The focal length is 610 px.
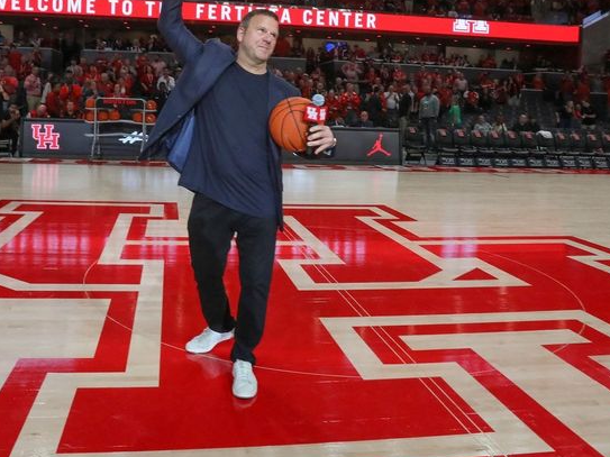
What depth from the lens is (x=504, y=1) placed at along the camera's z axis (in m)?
26.4

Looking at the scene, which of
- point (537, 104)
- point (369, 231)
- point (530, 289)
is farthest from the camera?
point (537, 104)

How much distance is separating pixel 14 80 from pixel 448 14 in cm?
1745

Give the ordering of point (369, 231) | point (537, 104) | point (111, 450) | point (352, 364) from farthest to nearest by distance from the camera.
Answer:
point (537, 104) > point (369, 231) > point (352, 364) > point (111, 450)

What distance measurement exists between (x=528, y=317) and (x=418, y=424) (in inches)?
74.4

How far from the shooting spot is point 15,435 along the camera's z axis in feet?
8.15

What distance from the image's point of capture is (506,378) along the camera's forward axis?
11.0ft

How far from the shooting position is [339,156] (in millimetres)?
14475

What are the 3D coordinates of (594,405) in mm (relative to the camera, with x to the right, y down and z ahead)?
(1377, 837, 3109)

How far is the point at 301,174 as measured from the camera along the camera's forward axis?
39.3 feet

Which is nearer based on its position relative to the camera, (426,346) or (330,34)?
(426,346)

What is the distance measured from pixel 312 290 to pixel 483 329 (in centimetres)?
129

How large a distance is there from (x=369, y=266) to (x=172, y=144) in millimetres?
2846

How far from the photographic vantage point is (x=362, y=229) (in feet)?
23.0

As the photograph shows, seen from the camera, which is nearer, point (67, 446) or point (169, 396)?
point (67, 446)

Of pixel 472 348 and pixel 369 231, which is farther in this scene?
pixel 369 231

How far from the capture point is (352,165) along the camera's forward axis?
14.1 meters

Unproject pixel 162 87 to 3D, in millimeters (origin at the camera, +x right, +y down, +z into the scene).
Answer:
(-4015, -3981, 16547)

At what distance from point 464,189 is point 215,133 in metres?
8.66

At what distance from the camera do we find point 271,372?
3277mm

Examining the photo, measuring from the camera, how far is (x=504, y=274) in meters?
5.42

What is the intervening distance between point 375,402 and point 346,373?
1.12ft

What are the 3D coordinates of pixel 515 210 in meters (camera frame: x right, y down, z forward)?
(2.92, -0.27, 8.76)
